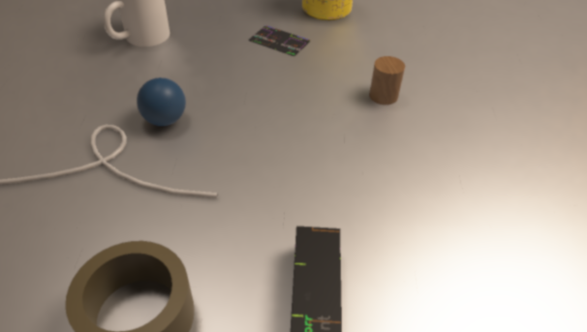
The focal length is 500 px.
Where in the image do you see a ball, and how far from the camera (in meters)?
(161, 102), 0.609 meters

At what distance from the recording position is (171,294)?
431 millimetres

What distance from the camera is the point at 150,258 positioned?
46.3 cm

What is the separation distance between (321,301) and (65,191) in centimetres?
32.6

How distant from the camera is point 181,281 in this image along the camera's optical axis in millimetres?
441

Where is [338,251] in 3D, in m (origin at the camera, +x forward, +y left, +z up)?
(0.478, -0.043, -0.081)

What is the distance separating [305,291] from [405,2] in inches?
24.99

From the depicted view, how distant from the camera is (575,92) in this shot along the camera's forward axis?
72.7 cm

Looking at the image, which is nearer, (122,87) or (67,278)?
(67,278)

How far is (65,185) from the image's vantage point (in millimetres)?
577

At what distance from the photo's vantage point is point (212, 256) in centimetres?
51.5

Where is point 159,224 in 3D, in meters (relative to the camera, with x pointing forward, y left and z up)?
(0.542, 0.146, -0.063)

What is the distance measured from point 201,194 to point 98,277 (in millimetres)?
152

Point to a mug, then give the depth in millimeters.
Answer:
(139, 11), 735 millimeters

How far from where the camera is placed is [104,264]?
45.2 centimetres

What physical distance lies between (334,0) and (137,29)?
31.6cm

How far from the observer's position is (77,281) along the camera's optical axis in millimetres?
437
